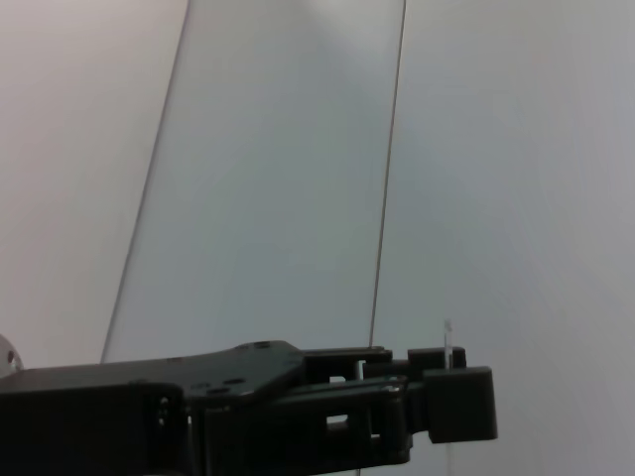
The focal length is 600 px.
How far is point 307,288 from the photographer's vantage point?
0.652 metres

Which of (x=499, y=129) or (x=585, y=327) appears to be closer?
(x=585, y=327)

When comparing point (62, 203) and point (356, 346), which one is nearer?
point (356, 346)

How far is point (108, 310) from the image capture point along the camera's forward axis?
79.1 centimetres

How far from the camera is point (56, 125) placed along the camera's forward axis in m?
0.740

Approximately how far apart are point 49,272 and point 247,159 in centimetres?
27.5

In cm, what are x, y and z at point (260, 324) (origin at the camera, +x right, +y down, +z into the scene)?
(-7.1, 9.5, 67.0)

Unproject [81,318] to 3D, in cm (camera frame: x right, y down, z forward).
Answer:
(-30.5, 10.0, 76.4)

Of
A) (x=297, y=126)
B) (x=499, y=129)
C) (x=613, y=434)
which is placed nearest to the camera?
(x=613, y=434)

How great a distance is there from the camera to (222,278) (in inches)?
28.40

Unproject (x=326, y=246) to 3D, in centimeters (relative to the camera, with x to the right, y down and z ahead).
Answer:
(0.3, 0.8, 65.5)

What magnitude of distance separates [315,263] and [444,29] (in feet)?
0.965

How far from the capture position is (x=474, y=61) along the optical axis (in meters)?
0.631

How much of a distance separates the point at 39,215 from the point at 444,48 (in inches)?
19.98

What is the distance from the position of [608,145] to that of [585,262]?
108mm

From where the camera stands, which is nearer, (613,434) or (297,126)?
(613,434)

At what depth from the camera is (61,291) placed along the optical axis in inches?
29.24

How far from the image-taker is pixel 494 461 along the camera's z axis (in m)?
0.496

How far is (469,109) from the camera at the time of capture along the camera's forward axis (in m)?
0.616

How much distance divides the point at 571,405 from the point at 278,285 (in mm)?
324

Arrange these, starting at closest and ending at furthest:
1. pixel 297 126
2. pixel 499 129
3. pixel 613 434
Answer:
pixel 613 434, pixel 499 129, pixel 297 126

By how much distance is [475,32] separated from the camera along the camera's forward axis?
642 mm

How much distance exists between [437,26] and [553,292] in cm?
32.9
